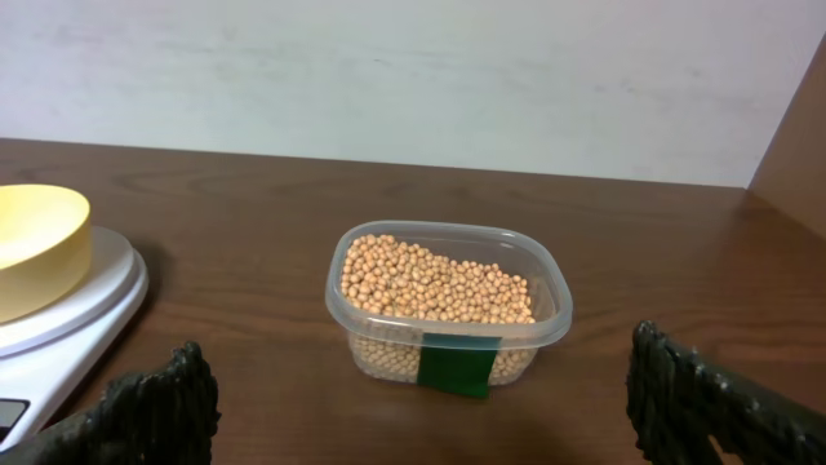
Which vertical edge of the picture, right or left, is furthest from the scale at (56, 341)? Right.
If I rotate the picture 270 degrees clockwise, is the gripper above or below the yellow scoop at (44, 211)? Above.
